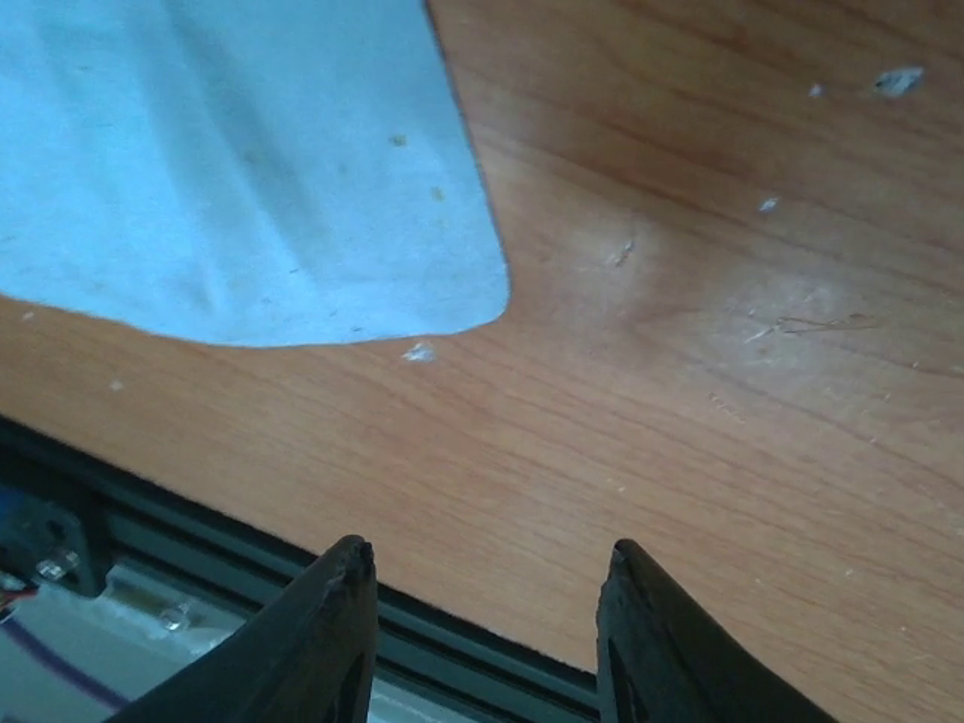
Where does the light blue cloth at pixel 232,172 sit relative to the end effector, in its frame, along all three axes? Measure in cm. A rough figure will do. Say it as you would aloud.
five centimetres to the left, five centimetres up, four centimetres forward
